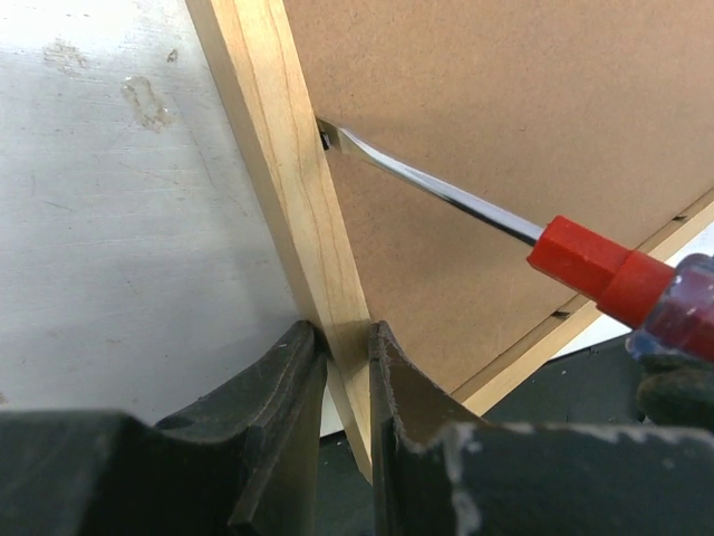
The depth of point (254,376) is 96mm.
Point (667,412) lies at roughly 69mm from the camera.
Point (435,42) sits 136mm from the camera.
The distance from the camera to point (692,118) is 231mm.
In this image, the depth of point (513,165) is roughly 172mm.
